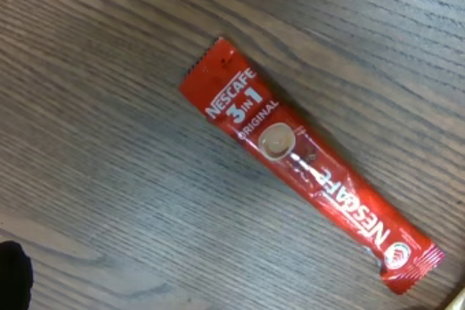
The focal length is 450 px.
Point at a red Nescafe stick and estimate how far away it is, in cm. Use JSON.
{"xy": [224, 88], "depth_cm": 20.8}
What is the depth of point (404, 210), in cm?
22.6
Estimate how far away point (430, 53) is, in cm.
20.4
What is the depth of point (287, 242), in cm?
23.8
